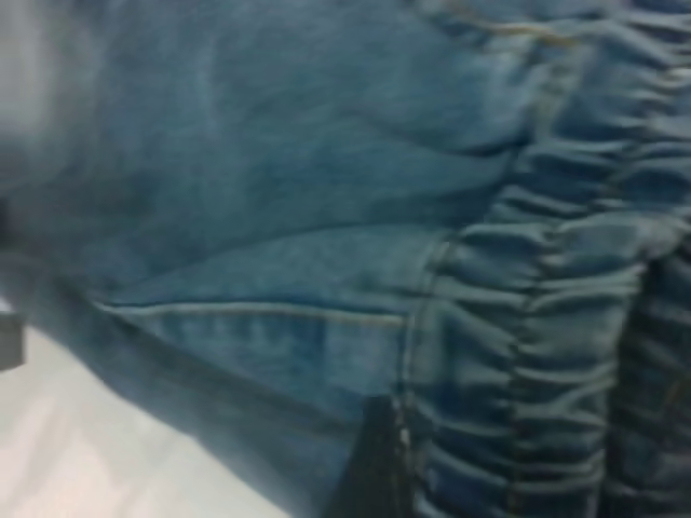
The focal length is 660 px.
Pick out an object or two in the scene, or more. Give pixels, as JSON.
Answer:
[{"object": "waistband", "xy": [561, 323]}]

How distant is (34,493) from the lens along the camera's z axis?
334 millimetres
